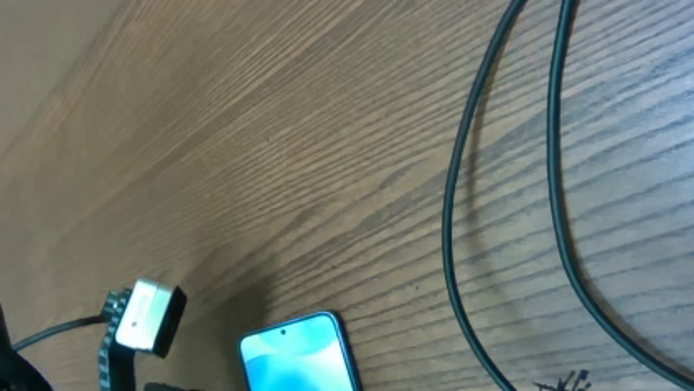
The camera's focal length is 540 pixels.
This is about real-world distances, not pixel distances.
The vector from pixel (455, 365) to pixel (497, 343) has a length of 2.6 centimetres.
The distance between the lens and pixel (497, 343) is 26.5 centimetres.
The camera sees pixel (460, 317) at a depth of 27.1 centimetres.
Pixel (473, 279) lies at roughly 27.2 centimetres from the camera.
